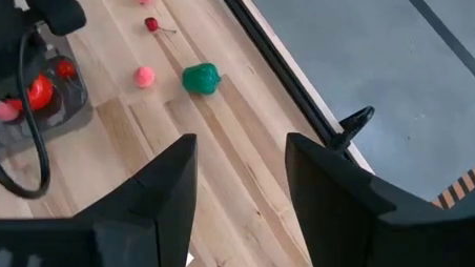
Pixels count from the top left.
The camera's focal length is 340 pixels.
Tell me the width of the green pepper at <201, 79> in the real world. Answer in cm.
5.8 cm
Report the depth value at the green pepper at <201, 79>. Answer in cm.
50.6 cm
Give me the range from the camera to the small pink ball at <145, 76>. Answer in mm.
514 mm
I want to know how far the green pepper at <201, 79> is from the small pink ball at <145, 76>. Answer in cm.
8.5 cm
